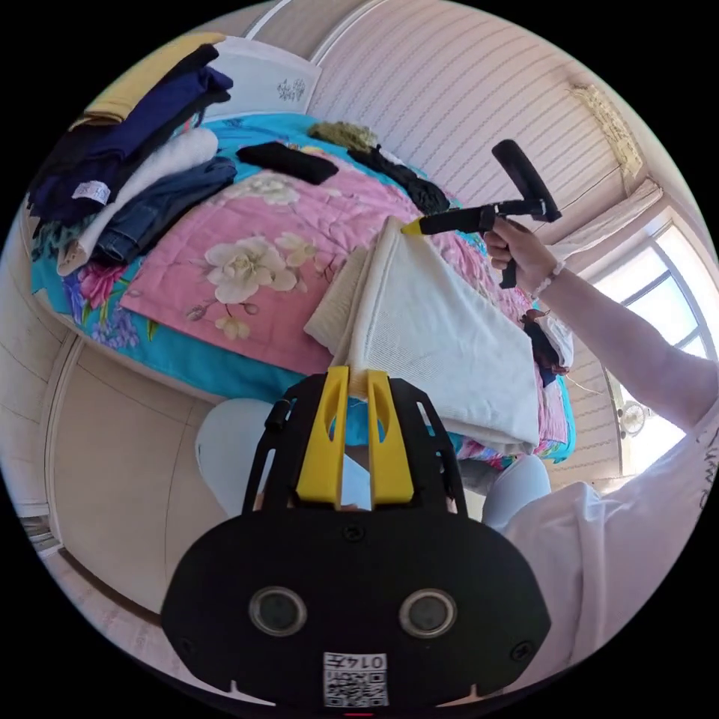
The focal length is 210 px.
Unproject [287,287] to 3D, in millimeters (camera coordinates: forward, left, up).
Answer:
(264, 102, 107)

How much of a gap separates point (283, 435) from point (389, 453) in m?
0.04

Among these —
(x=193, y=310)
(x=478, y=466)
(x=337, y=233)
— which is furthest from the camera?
(x=478, y=466)

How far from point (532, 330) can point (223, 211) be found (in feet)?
3.50

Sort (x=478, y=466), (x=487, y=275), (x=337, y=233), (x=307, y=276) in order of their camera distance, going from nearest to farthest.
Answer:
(x=307, y=276), (x=337, y=233), (x=478, y=466), (x=487, y=275)

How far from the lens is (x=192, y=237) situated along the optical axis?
21.0 cm

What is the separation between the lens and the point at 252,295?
0.780 ft

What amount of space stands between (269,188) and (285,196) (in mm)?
52

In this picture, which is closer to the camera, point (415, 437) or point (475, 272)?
point (415, 437)

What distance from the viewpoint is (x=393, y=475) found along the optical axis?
0.07 meters

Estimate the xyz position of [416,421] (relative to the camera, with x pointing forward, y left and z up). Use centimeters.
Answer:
(8.6, -2.3, -2.3)

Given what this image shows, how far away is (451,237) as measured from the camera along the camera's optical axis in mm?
691

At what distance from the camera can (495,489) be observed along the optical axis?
44.8 centimetres

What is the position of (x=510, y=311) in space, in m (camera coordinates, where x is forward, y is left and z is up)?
(0.741, -0.618, 0.234)

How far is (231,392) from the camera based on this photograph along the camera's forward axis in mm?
253

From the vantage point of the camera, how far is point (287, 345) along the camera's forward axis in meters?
0.25

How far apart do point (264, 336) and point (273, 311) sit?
35 mm

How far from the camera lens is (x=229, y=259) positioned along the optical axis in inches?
9.09

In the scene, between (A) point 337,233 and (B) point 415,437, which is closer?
(B) point 415,437

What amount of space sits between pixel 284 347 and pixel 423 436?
0.22 metres

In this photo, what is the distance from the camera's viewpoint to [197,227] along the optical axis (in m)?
0.22

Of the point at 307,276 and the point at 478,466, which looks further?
the point at 478,466

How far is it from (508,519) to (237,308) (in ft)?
1.94
